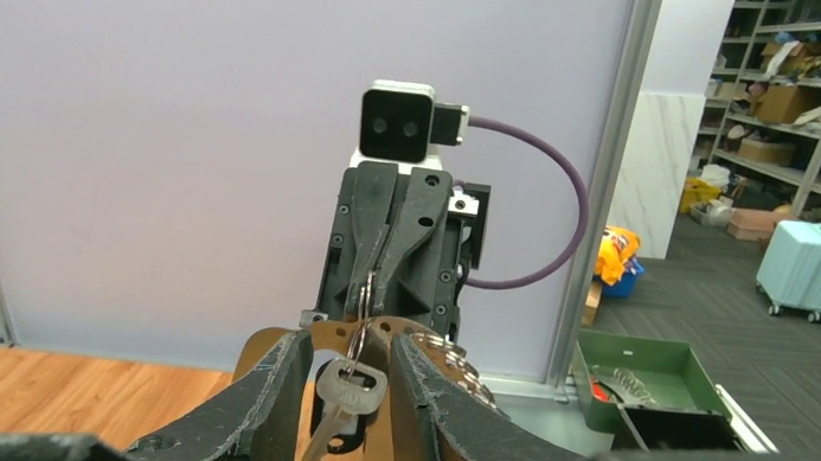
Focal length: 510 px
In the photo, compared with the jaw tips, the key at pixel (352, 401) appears lower.
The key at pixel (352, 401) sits 3cm from the gripper's fingertips.
